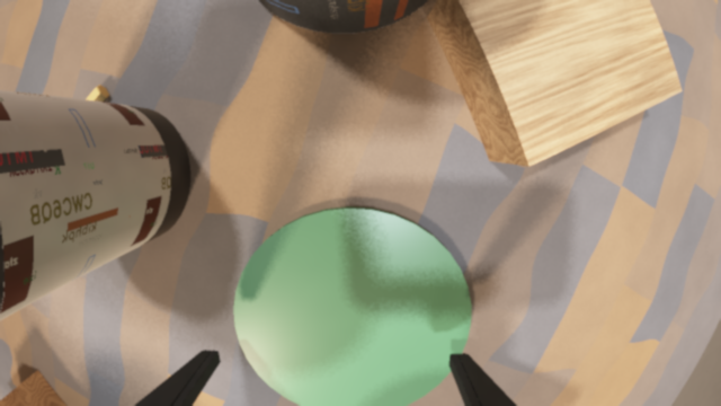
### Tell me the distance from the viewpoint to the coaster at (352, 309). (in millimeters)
120mm.

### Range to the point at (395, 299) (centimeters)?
12.0cm.

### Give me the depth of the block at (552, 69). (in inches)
3.2in.

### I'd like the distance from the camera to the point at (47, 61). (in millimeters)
107mm.

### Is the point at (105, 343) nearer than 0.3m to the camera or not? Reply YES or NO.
YES.

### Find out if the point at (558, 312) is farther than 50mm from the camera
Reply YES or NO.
YES.

